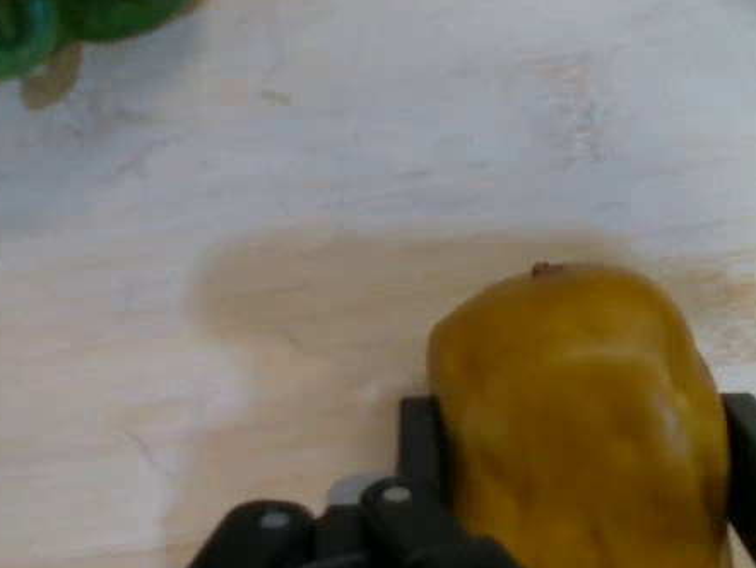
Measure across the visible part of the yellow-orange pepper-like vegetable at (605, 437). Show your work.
Actual size ~ 4.3 cm
Edges: (448, 442), (727, 434)
Size in the image = sqrt((727 - 448)**2 + (442 - 434)**2) = 279 px
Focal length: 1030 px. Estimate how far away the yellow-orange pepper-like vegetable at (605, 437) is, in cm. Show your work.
Depth = focal length * actual size / size in the image = 1030 * 4.3 / 279 = 15.9 cm
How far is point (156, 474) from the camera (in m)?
0.224
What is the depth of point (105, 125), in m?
0.223
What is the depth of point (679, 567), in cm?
15.2
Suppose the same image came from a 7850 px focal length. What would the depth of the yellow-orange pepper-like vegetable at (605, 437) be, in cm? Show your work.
Depth = focal length * actual size / size in the image = 7850 * 4.3 / 279 = 121.0 cm
